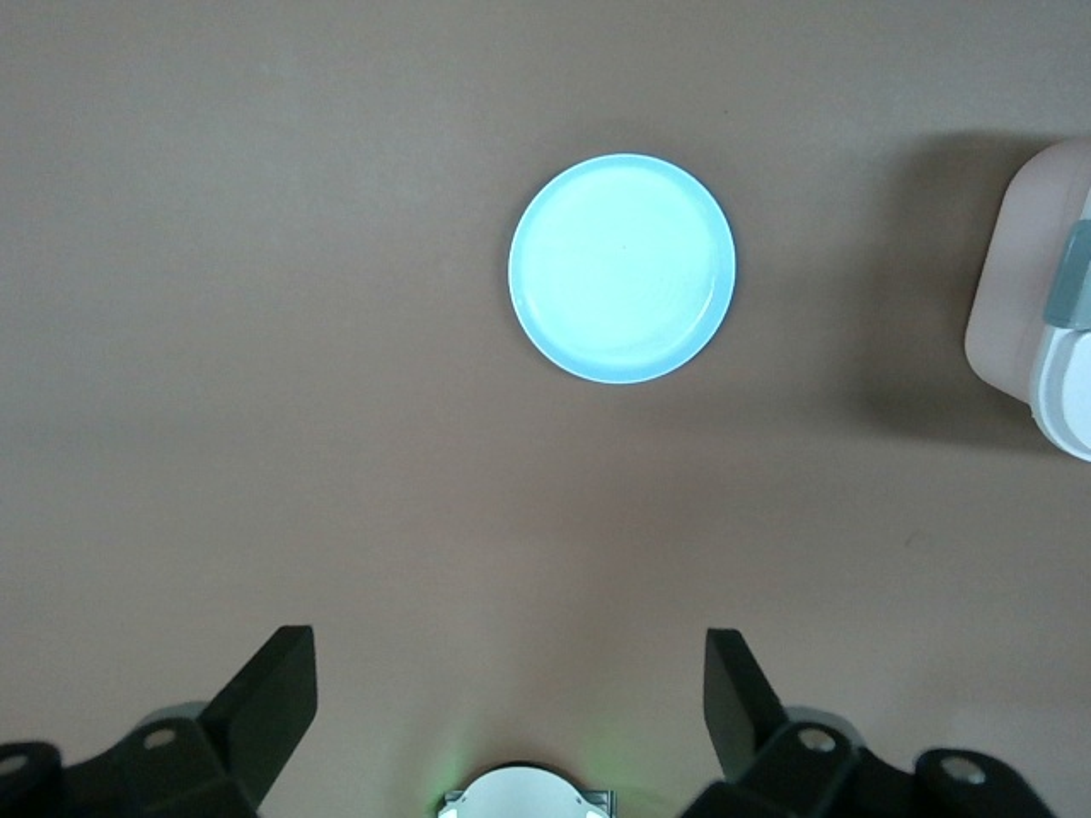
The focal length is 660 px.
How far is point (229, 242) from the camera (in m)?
0.566
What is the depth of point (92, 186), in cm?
55.7
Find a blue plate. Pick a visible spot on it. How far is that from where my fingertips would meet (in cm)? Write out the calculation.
Where the fingertips would meet: at (509, 666), depth ≈ 16.4 cm
Blue plate: at (623, 246), depth ≈ 54.8 cm
Ahead = object depth - fingertip depth = 54.8 - 16.4 = 38.4 cm
Right of the fingertips ≈ 7.0 cm
Down from the fingertips ≈ -20.3 cm
Distance = sqrt(ahead^2 + right^2 + down^2) = sqrt(38.4^2 + 7.0^2 + (-20.3)^2) = 44.0 cm
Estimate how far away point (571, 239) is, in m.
0.547
